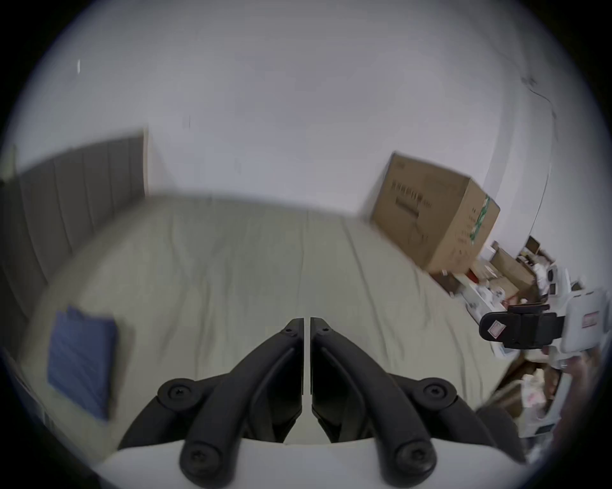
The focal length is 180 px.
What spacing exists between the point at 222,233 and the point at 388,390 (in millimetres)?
676

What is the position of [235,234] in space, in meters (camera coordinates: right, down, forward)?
(-0.264, -0.042, 0.642)

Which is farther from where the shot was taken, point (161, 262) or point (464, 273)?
point (464, 273)

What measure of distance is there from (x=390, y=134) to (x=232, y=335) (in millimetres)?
1292

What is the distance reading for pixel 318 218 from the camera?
0.986m

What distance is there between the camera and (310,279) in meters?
0.529

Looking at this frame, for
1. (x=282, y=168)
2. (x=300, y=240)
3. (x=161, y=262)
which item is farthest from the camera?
(x=282, y=168)

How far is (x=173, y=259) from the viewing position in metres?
0.441

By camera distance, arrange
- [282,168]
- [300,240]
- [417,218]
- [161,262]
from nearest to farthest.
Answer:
[161,262], [300,240], [417,218], [282,168]

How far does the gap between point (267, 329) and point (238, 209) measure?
656 mm

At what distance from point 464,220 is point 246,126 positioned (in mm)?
1180

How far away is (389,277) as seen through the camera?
2.103 ft

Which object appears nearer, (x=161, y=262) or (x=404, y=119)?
(x=161, y=262)

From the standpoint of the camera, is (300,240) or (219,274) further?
(300,240)

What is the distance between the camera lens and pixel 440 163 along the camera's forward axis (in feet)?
3.501

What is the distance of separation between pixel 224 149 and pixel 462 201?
1.192 meters

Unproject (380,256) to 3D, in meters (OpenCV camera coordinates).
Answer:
(0.333, 0.050, 0.771)

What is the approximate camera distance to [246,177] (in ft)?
3.087

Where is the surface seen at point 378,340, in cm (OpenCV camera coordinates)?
(17.5, 23.2, 37.8)

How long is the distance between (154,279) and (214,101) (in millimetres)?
904

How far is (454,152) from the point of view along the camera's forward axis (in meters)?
1.025

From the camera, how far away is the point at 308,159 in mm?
961

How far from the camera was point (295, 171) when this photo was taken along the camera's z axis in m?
0.982
